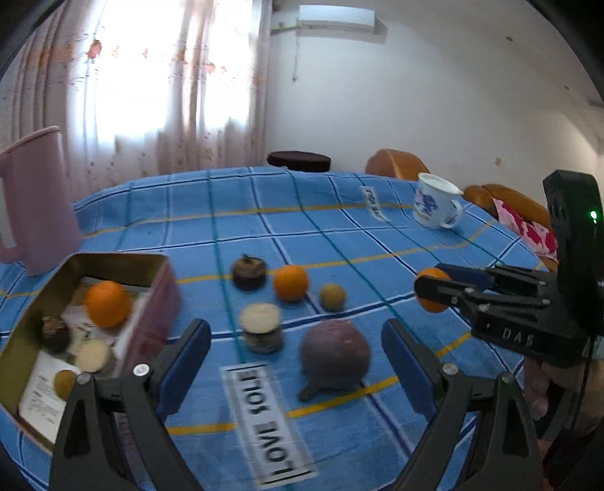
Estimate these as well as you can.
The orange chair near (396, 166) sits 50.1 inches from the camera.
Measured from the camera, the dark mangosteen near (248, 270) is 9.0 inches away.
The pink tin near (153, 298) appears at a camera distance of 5.9 inches.
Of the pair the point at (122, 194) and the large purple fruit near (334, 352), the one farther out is the point at (122, 194).
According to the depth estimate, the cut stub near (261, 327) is 6.3 inches from the camera.
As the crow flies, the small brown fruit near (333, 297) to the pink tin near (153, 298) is 6.1 inches.
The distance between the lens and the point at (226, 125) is 65.2 inches.
